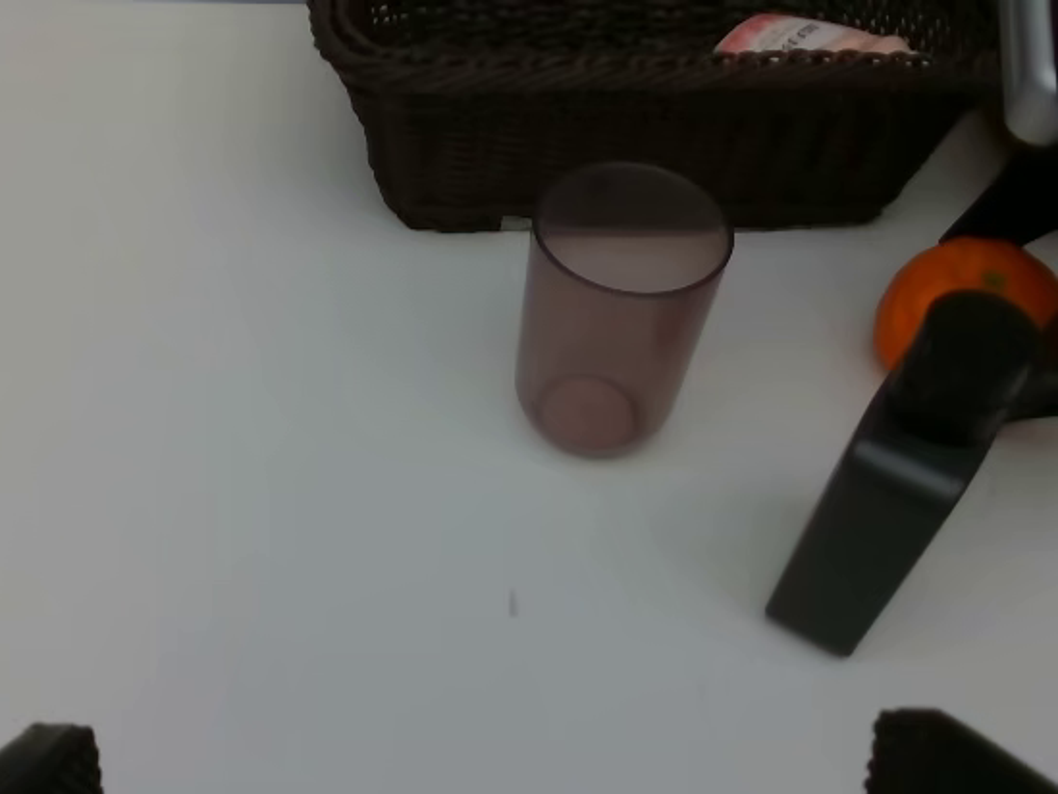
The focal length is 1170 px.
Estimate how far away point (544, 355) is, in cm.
42.6
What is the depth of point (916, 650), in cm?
41.8
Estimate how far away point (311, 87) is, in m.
0.588
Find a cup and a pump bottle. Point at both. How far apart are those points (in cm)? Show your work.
Cup: pixel (619, 311), depth ≈ 38.6 cm
Pump bottle: pixel (902, 484), depth ≈ 33.8 cm
Offset across the image ≈ 9.3 cm
Depth offset = 38.6 - 33.8 = 4.8 cm
Straight-line distance = √(offset across the image² + depth offset²) = √(9.3² + 4.8²) = 10.5 cm
